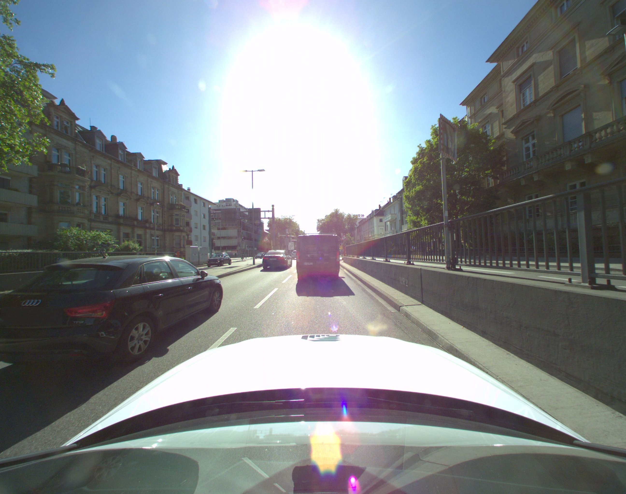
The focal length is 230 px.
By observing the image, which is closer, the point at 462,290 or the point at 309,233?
the point at 462,290

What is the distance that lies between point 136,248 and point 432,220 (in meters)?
36.1

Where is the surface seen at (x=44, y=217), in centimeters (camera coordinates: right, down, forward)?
(-2707, -273, 2326)

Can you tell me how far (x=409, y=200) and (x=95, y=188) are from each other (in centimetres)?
3677

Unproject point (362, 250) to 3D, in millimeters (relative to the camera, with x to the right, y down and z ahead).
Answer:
(2855, 272, 14864)

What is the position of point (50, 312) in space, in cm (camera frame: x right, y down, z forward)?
(-268, 67, 236)

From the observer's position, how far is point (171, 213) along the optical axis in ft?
140

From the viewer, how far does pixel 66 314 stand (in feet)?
8.01

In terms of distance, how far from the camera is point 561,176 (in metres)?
14.6

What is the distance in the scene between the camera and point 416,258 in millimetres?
6580

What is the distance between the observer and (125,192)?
3345 cm

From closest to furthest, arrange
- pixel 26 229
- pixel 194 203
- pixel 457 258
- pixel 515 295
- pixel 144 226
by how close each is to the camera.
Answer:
pixel 515 295 < pixel 457 258 < pixel 26 229 < pixel 144 226 < pixel 194 203

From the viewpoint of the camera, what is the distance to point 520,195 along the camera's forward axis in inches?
695

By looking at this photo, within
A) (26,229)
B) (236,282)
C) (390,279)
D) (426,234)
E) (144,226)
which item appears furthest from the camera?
(144,226)

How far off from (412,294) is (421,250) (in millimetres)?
1176

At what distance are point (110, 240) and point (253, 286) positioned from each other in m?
27.8

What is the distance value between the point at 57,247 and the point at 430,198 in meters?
34.5

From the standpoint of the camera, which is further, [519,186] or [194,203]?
[194,203]

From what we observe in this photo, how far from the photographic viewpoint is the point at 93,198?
29322 millimetres

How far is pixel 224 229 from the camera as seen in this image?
79.8 m

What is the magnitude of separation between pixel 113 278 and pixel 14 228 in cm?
2873

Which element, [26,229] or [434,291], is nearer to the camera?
[434,291]

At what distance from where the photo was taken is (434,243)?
5531 mm
